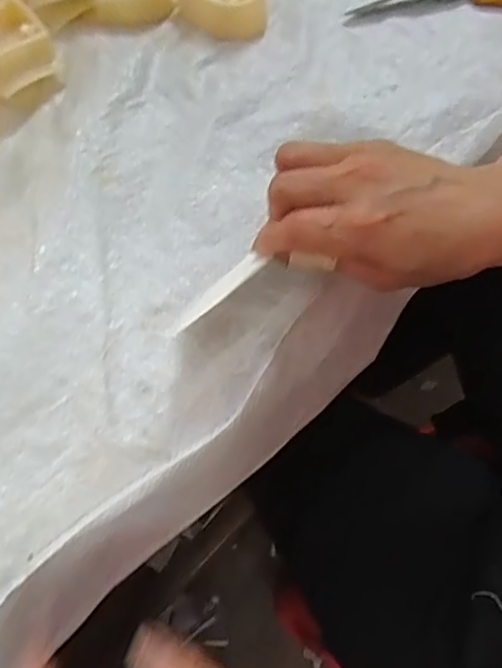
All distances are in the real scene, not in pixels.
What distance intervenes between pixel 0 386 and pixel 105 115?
0.595 ft

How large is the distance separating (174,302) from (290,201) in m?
0.085

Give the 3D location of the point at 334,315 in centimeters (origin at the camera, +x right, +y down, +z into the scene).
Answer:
(4.8, -1.0, 33.9)

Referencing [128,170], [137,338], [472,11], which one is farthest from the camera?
[472,11]

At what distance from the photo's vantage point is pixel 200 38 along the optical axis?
405 millimetres

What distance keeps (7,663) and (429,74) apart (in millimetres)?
409

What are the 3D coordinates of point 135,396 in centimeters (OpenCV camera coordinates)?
(-5.8, 3.3, 30.3)

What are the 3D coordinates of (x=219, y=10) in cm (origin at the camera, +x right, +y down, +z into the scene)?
(-1.9, -20.6, 39.0)

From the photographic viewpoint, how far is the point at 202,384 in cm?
30.7

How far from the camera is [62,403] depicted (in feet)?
0.979

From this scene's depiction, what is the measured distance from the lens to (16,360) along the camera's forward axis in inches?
11.91

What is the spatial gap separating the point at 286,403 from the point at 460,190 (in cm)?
15.2

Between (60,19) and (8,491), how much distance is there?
0.310 meters

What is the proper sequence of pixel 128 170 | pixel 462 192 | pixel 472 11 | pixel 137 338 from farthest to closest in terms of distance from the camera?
pixel 472 11
pixel 128 170
pixel 137 338
pixel 462 192

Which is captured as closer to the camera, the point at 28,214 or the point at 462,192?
the point at 462,192

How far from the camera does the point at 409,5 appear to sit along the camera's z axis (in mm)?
405

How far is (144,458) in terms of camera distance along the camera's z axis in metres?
0.294

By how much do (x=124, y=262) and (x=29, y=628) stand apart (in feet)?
0.640

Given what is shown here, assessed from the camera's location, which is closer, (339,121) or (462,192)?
(462,192)

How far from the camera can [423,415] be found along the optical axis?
3.283ft

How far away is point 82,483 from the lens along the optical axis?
0.941ft

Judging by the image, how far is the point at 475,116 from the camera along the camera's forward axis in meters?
0.363
